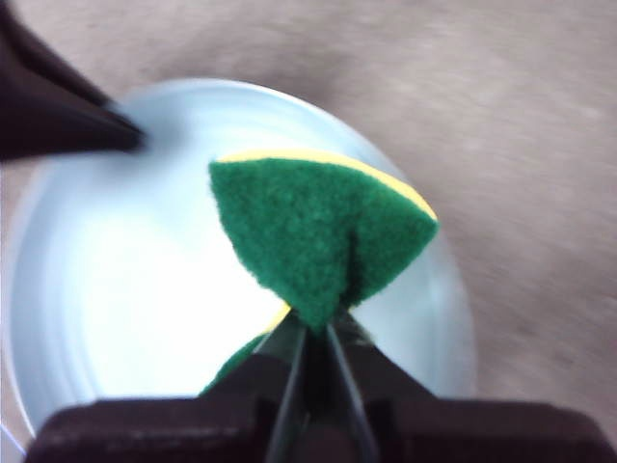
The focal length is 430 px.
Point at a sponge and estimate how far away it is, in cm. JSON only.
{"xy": [322, 226], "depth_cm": 12.5}
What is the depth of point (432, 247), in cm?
27.6
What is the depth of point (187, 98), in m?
0.235
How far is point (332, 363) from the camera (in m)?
0.102
